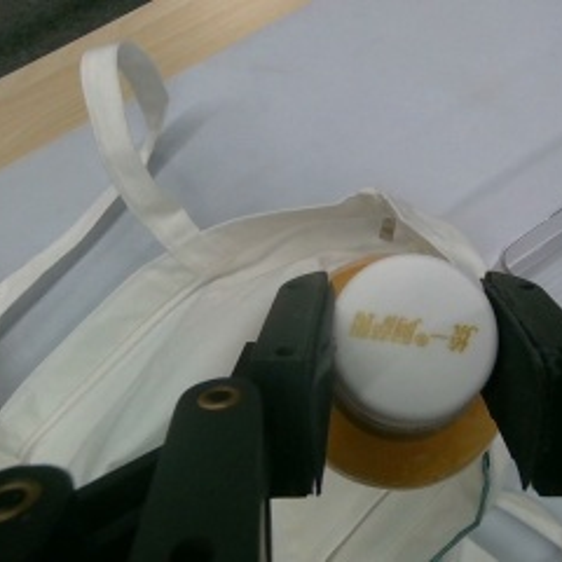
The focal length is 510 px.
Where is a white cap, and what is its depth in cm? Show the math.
Position in the image: (415, 321)
Edges: (415, 256), (415, 429)
Size in the image = 429 - 256 = 173 px
True size: about 3.1 cm
Depth = focal length * true size / size in the image = 510 * 3.1 / 173 = 9.1 cm
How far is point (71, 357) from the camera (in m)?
0.305
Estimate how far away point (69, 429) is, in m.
0.302
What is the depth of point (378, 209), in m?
0.265
